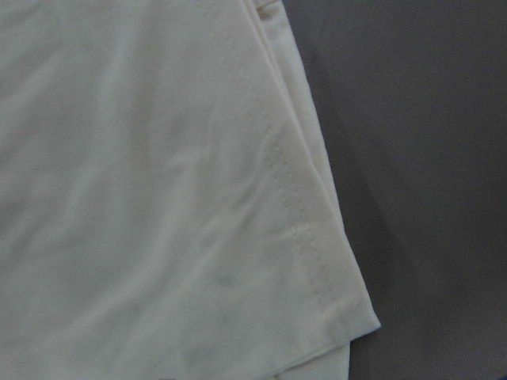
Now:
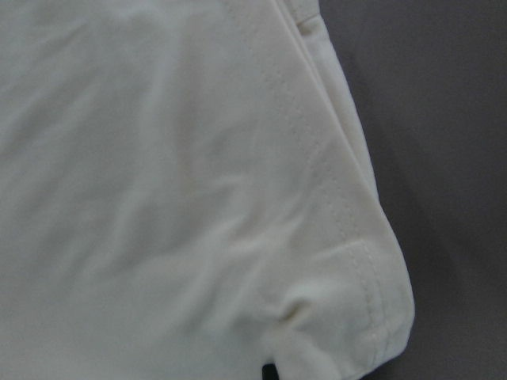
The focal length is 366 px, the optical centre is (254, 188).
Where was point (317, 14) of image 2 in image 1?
[278, 1]
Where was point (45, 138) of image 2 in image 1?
[2, 108]
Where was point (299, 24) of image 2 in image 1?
[259, 8]
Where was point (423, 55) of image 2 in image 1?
[378, 47]
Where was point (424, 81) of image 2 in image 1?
[378, 71]
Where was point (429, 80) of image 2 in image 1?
[383, 71]
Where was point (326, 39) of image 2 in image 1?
[285, 26]
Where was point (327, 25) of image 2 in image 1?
[288, 13]
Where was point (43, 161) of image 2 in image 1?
out of view
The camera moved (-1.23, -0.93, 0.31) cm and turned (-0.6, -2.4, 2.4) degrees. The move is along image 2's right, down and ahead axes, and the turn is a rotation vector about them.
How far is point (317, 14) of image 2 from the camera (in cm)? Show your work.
Match in image 1: (278, 1)
Lens distortion: small
With the camera's turn undone = (278, 1) rotated by (0.6, 2.4, -2.4) degrees = (286, -6)
Parallax in x = 286 - 317 = -31 px
Pixels from centre = 286 - 254 = 32 px
Depth = (focal length · move right - pixels from centre · move ahead) / parallax = (366 · (-1.23) - 32 · 0.31) / (-31) = (-450.18 - 9.92) / (-31) = -460.1 / (-31) = 14.8 cm
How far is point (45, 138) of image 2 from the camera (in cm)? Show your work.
Match in image 1: (2, 108)
Lens distortion: small
With the camera's turn undone = (2, 108) rotated by (0.6, 2.4, -2.4) degrees = (20, 116)
Parallax in x = 20 - 45 = -25 px
Pixels from centre = 20 - 254 = -234 px
Depth = (focal length · move right - pixels from centre · move ahead) / parallax = (366 · (-1.23) - (-234) · 0.31) / (-25) = (-450.18 - (-72.54)) / (-25) = -377.64 / (-25) = 15.1 cm
